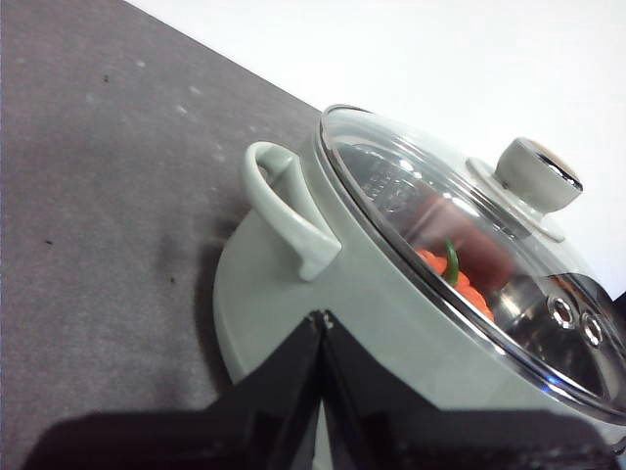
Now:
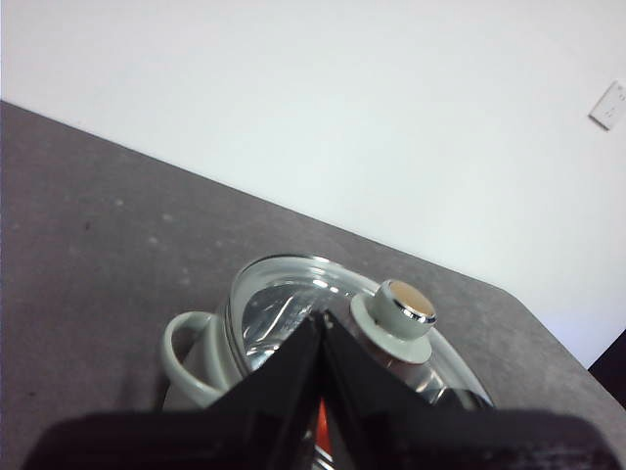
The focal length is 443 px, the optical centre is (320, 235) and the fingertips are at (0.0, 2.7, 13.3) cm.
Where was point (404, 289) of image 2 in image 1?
[540, 147]
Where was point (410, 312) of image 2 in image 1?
[559, 170]
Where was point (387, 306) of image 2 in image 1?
[527, 161]
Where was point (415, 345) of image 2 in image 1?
[550, 217]
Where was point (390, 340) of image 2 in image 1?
[523, 206]
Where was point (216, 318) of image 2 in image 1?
[300, 160]
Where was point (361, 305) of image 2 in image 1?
[478, 166]
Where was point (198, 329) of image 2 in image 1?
[277, 169]
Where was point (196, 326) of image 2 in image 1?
[275, 164]
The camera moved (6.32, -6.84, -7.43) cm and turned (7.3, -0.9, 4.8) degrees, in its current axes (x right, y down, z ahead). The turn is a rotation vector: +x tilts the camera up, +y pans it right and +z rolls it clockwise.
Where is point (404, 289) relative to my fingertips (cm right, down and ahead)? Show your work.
In image 1: (540, 147)
Lens distortion: small
With the camera's turn undone = (540, 147) rotated by (-7.3, 0.9, -4.8) degrees = (539, 186)
Parallax in x = 539 − 404 = 135 px
Pixels from centre = 539 − 320 = 219 px
Depth = (focal length × move right − pixels from centre × move ahead) / parallax = (443 × 6.32 − 219 × (-7.43)) / 135 = (2799.76 − (-1627.17)) / 135 = 4426.93 / 135 = 32.8 cm
Right of the camera = (x − centre x) × depth / focal length = (404 − 320) × 32.8 / 443 = 6.2 cm
Down from the camera = (y − centre y) × depth / focal length = (289 − 235) × 32.8 / 443 = 4.0 cm
Offset = (right, down, depth) − fingertips = (6.2, 4.0, 32.8) − (0.0, 2.7, 13.3) = (6.2, 1.3, 19.5) cm
Would closing now pinch that exact spot? no
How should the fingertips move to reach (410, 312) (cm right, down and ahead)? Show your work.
In image 1: (559, 170)
Lens distortion: small
With the camera's turn undone = (559, 170) rotated by (-7.3, 0.9, -4.8) degrees = (561, 207)
Parallax in x = 561 − 410 = 151 px
Pixels from centre = 561 − 320 = 241 px
Depth = (focal length × move right − pixels from centre × move ahead) / parallax = (443 × 6.32 − 241 × (-7.43)) / 151 = (2799.76 − (-1790.63)) / 151 = 4590.39 / 151 = 30.4 cm
Right of the camera = (x − centre x) × depth / focal length = (410 − 320) × 30.4 / 443 = 6.2 cm
Down from the camera = (y − centre y) × depth / focal length = (312 − 235) × 30.4 / 443 = 5.3 cm
Offset = (right, down, depth) − fingertips = (6.2, 5.3, 30.4) − (0.0, 2.7, 13.3) = (6.2, 2.6, 17.1) cm
Would closing now pinch that exact spot? no
